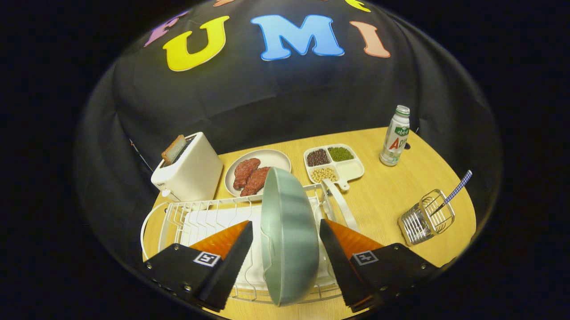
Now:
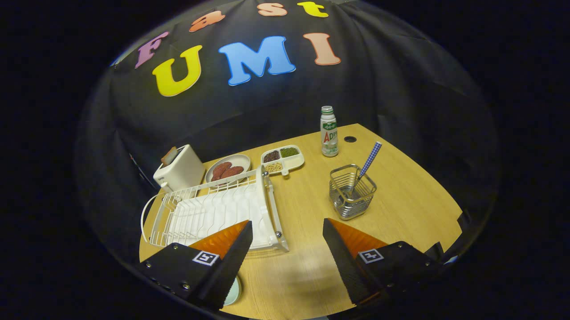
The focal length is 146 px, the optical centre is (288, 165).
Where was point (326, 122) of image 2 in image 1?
[401, 126]
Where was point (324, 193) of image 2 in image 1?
[391, 215]
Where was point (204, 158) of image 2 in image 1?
[220, 149]
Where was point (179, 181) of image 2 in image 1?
[188, 188]
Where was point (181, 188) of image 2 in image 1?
[191, 199]
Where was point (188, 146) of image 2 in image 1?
[200, 135]
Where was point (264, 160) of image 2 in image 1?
[309, 161]
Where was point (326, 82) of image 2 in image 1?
[374, 74]
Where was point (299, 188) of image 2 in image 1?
[361, 207]
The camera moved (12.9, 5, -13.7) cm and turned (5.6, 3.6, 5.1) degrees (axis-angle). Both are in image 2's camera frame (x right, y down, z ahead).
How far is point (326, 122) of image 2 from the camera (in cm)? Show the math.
Same point in image 1: (401, 126)
Lens distortion: too large to triangulate
Estimated depth: about 43.3 cm
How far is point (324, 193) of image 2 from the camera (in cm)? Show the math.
Same point in image 1: (391, 215)
Lens distortion: too large to triangulate
Estimated depth: about 38.1 cm
